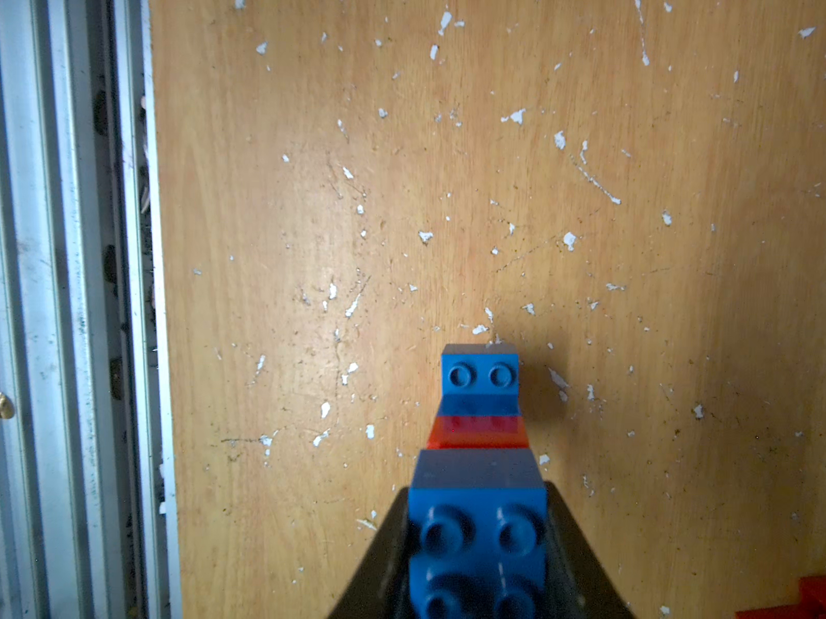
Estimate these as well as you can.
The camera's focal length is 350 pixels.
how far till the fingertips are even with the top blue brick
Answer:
4.7 centimeters
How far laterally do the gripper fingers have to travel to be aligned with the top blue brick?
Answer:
Right 0.4 centimeters
